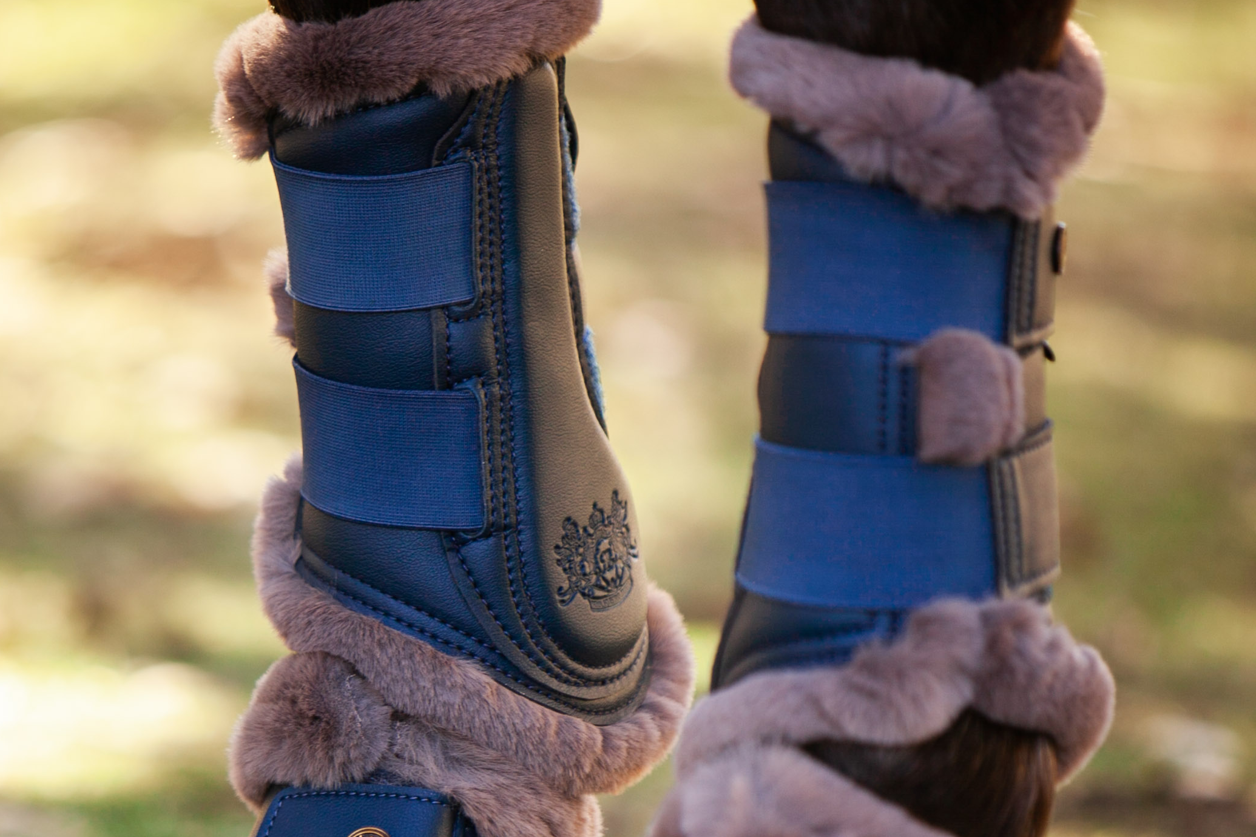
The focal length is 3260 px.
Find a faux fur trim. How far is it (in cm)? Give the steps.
Position in the image: (439, 718)
Edge pixels: (278, 665), (635, 780)
Apparent span = sqrt((635 - 278)**2 + (780 - 665)**2) = 375 px
True span ~ 11.4 cm
Depth = focal length * true span / apparent span = 3260 * 11.4 / 375 = 99.1 cm
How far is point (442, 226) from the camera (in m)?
0.977
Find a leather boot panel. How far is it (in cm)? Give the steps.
Position in the image: (488, 386)
Edge pixels: (399, 105), (537, 698)
Apparent span = sqrt((537 - 399)**2 + (698 - 105)**2) = 609 px
True span ~ 18.6 cm
Depth = focal length * true span / apparent span = 3260 * 18.6 / 609 = 99.6 cm
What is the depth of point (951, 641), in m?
0.869
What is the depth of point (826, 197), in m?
0.883
